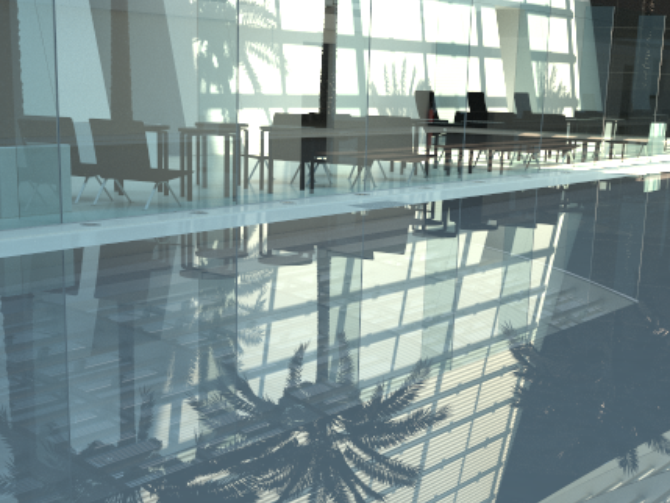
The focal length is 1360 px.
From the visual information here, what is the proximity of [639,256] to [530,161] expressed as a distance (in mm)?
10282

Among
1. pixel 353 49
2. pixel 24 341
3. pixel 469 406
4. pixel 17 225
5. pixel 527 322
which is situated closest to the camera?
pixel 469 406

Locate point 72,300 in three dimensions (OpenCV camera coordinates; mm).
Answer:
(-1670, 317, 8806)

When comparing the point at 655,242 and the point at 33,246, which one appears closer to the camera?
the point at 33,246

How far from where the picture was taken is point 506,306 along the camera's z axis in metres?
9.08

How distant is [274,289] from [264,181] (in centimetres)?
630

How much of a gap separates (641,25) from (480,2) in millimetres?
6915

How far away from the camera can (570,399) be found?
20.9 feet

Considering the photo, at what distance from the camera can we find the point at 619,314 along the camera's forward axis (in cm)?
890

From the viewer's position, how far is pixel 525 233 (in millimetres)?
13739

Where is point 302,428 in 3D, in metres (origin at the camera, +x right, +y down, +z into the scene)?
(-0.14, 0.73, 5.66)

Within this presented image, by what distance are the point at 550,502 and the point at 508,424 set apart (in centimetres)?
114

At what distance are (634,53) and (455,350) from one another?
63.8 ft

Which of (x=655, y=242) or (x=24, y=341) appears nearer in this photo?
(x=24, y=341)

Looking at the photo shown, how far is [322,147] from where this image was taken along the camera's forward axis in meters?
16.7

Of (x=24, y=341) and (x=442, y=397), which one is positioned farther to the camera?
(x=24, y=341)

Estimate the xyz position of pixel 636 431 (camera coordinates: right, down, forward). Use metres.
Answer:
(1.28, 0.76, 5.77)

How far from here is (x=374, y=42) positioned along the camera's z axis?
1760 cm

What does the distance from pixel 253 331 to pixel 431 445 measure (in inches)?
103

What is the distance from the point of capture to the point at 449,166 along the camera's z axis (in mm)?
19747

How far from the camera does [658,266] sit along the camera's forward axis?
11.5 metres

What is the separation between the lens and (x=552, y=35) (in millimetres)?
22463

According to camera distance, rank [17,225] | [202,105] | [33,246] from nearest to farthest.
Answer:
1. [33,246]
2. [17,225]
3. [202,105]
